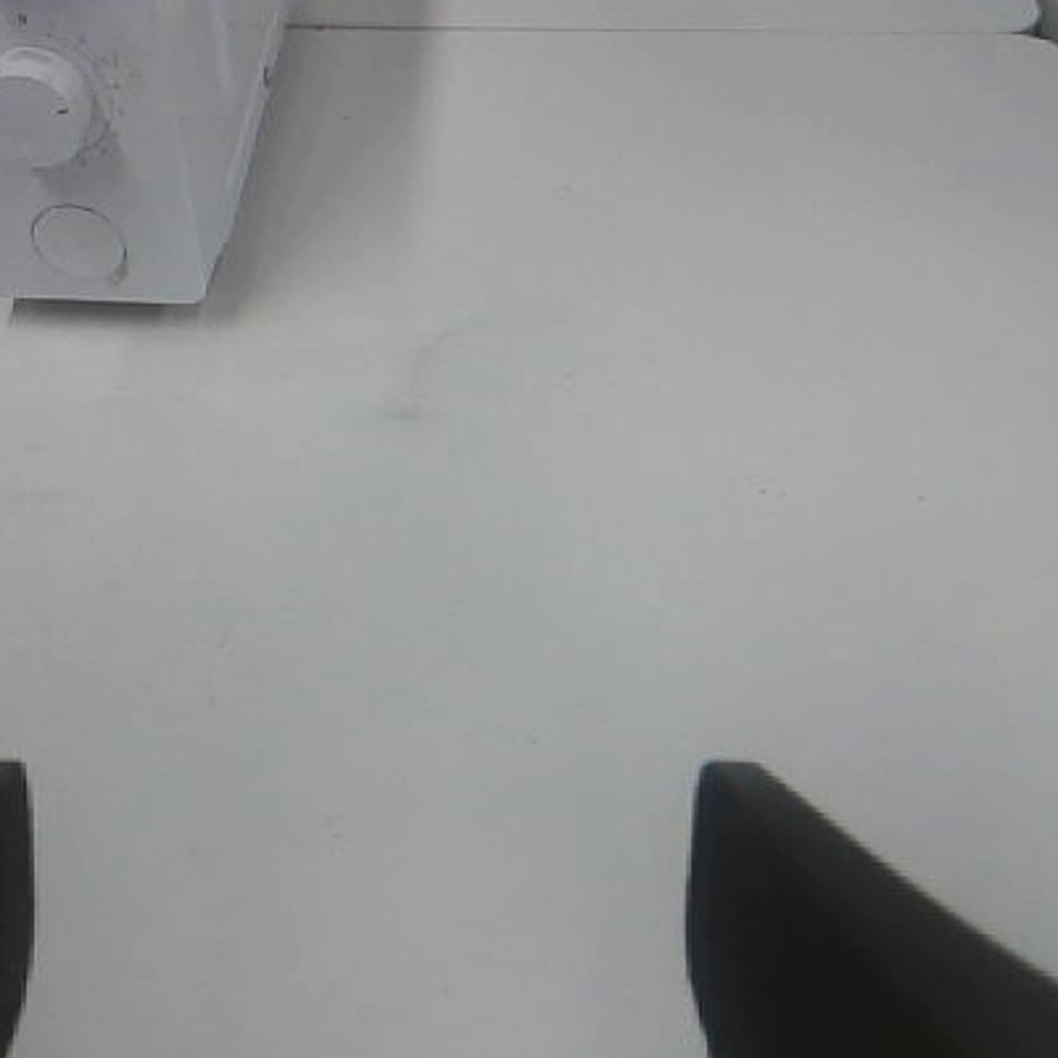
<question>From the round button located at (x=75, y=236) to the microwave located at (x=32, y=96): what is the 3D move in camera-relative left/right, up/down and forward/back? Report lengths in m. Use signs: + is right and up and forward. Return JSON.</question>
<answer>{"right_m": 0.000, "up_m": 0.034, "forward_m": -0.063}</answer>
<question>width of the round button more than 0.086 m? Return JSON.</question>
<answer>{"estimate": false}</answer>
